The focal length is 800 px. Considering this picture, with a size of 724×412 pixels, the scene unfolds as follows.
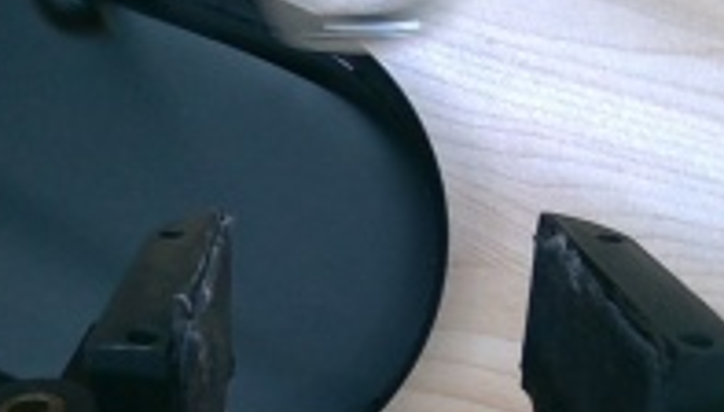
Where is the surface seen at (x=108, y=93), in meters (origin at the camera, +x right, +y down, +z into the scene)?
(-0.088, -0.039, 0.274)

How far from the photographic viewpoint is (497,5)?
27.8 centimetres

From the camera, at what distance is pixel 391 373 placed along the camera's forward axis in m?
0.26

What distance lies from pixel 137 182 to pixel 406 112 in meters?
0.09

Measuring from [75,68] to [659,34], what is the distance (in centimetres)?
19.9

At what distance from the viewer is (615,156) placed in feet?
0.89

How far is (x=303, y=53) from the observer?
0.890 ft

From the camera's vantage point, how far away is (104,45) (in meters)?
0.28

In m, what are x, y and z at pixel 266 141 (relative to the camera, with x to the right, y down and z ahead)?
(-0.033, -0.021, 0.270)

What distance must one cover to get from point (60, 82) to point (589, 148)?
0.596ft

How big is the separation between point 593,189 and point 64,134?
18.0 centimetres

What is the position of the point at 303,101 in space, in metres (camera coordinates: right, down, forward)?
(-0.020, -0.035, 0.271)

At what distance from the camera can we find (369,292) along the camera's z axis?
262mm

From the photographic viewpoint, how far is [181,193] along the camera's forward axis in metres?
0.27

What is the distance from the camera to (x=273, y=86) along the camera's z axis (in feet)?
0.89

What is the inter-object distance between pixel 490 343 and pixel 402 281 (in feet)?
0.12

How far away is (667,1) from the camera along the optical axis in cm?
27.8

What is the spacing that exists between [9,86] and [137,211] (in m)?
0.07
